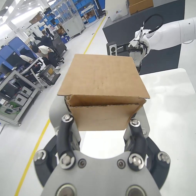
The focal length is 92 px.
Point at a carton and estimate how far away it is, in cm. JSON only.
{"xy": [102, 79], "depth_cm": 9.4}
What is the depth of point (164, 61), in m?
1.097
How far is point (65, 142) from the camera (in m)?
0.070
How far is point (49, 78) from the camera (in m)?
2.754
